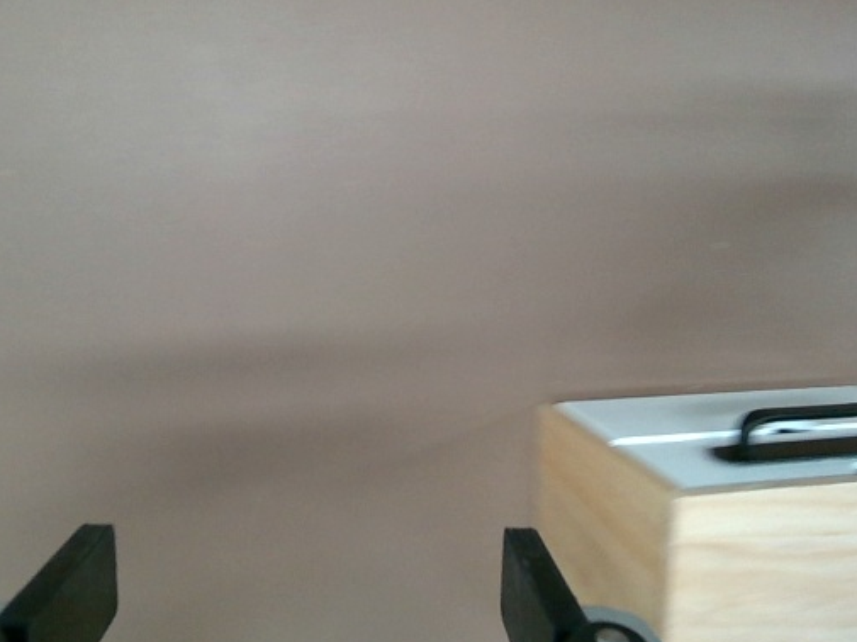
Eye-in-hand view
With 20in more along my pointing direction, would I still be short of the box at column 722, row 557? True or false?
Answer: false
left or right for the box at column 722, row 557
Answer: right
